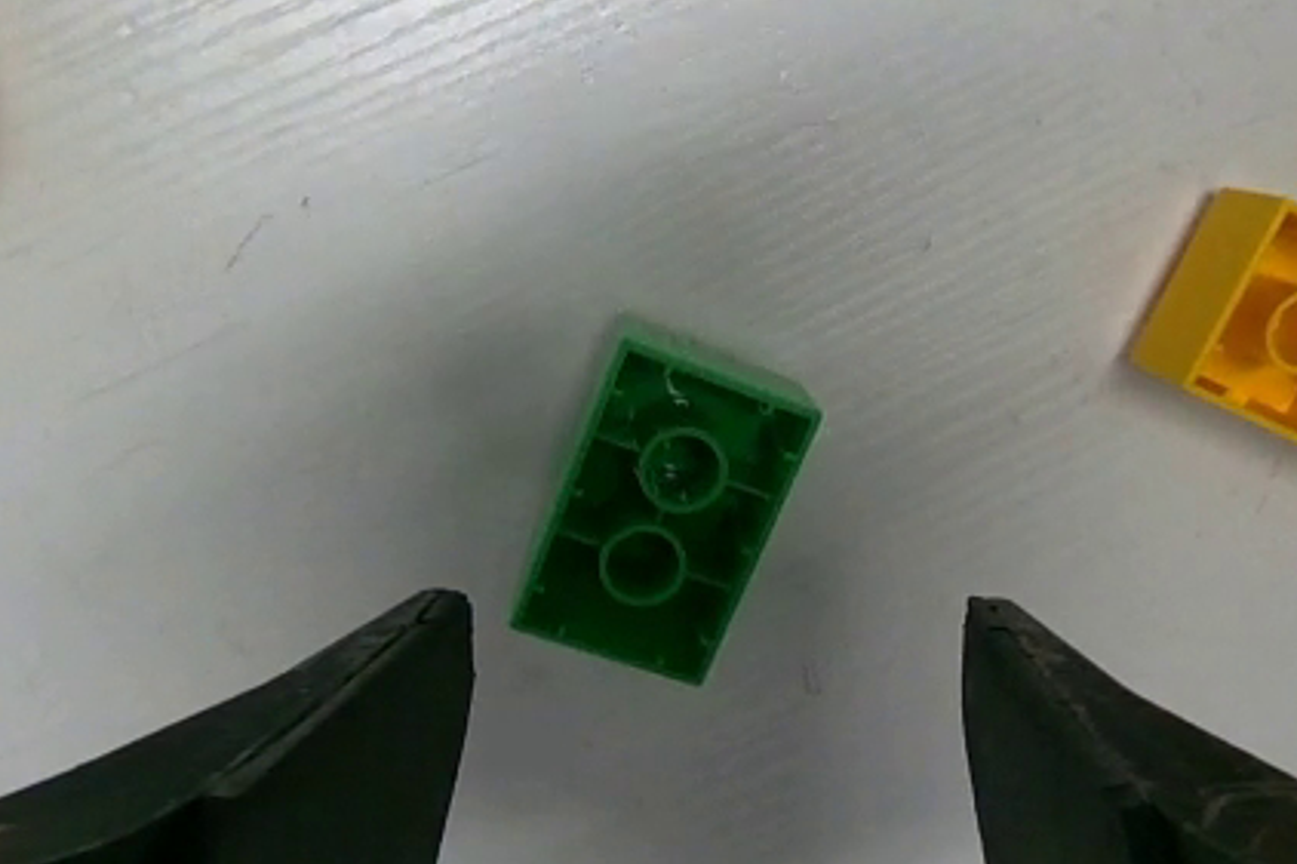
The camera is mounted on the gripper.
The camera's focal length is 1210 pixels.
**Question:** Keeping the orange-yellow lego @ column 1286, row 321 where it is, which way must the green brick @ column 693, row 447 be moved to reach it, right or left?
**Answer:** right

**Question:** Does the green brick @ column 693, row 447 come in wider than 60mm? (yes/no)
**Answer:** No.

